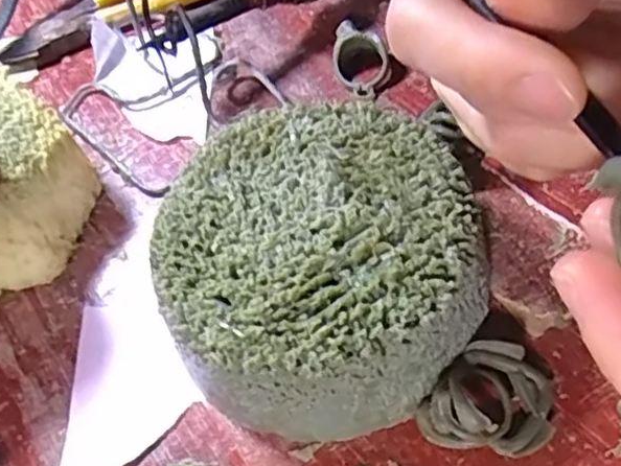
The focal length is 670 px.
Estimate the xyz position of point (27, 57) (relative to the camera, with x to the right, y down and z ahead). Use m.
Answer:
(-0.137, -0.085, 0.330)

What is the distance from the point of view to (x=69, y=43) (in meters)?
0.332

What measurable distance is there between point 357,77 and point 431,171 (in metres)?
0.101

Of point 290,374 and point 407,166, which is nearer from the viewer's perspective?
point 290,374

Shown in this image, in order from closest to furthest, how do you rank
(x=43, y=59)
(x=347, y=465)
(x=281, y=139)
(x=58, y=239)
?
(x=347, y=465)
(x=281, y=139)
(x=58, y=239)
(x=43, y=59)

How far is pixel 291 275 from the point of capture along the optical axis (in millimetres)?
192

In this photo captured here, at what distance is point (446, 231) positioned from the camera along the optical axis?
0.193 m

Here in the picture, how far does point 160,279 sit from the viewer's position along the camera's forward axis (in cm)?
20.2

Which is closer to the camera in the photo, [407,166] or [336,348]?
[336,348]

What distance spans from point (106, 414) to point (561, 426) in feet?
0.486

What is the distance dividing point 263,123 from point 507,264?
3.85 inches

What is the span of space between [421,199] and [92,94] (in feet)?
0.610

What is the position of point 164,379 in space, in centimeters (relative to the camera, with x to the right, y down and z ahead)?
(-5.1, 5.1, 23.0)

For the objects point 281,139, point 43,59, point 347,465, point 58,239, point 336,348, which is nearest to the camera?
point 336,348

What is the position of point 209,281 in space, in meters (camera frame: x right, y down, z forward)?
(-0.030, 0.014, 0.196)

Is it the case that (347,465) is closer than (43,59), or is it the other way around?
(347,465)

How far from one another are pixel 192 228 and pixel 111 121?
121 mm

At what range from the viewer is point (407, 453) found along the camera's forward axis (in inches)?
7.94

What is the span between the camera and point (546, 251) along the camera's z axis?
0.232 meters

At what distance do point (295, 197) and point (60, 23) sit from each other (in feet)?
0.644

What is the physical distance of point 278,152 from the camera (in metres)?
0.221

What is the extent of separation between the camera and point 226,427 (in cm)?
21.6

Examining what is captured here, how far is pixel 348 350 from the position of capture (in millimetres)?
179
